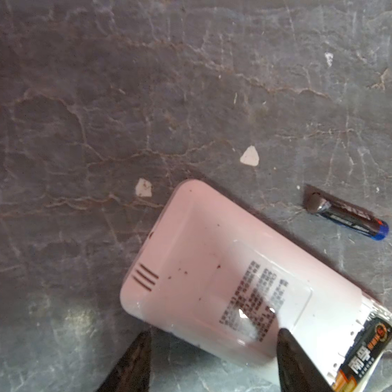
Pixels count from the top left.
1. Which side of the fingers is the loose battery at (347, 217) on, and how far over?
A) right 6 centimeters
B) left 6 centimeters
A
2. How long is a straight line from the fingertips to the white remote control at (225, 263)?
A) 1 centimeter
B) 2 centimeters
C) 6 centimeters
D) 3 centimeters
D
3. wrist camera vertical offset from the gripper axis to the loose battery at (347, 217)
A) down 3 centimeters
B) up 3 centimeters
B
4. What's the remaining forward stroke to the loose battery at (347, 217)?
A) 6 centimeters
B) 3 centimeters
B
